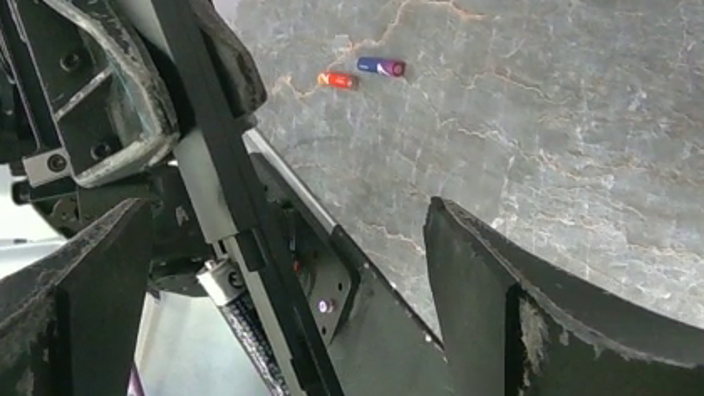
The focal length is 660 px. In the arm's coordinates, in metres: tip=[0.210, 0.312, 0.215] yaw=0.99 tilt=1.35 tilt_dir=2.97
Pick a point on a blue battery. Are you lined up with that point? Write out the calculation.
Blue battery: pixel (389, 67)
Spot straight below the gripper: (285, 212)
Offset right in the image ~ -0.207 m (measured parallel to the ground, though from here the point appears right of the landing spot)
Offset up in the image ~ 0.125 m
Image right, in the arm's axes = (cos(yaw), sin(yaw)) = (cos(0.99), sin(0.99)) = (0.549, 0.836)
Image up, in the arm's axes = (-sin(yaw), cos(yaw)) = (-0.836, 0.549)
Move = offset right * image right + offset up * image up = -0.207 * (0.549, 0.836) + 0.125 * (-0.836, 0.549) = (-0.218, -0.104) m
New position = tip + move = (0.210, 0.312) + (-0.218, -0.104) = (-0.008, 0.208) m
Distance to move = sqrt((-0.218)**2 + (-0.104)**2) = 0.242 m
Lined up (within 0.02 m)? 0.242 >= 0.02, so no
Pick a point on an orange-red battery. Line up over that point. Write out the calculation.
Orange-red battery: pixel (329, 79)
Spot straight below the gripper: (285, 212)
Offset right in the image ~ -0.283 m (measured parallel to the ground, though from here the point appears right of the landing spot)
Offset up in the image ~ 0.138 m
Image right, in the arm's axes = (cos(yaw), sin(yaw)) = (cos(0.99), sin(0.99)) = (0.549, 0.836)
Image up, in the arm's axes = (-sin(yaw), cos(yaw)) = (-0.836, 0.549)
Move = offset right * image right + offset up * image up = -0.283 * (0.549, 0.836) + 0.138 * (-0.836, 0.549) = (-0.271, -0.161) m
New position = tip + move = (0.210, 0.312) + (-0.271, -0.161) = (-0.061, 0.151) m
Distance to move = sqrt((-0.271)**2 + (-0.161)**2) = 0.315 m
Already lined up (within 0.02 m)? 0.315 >= 0.02, so no
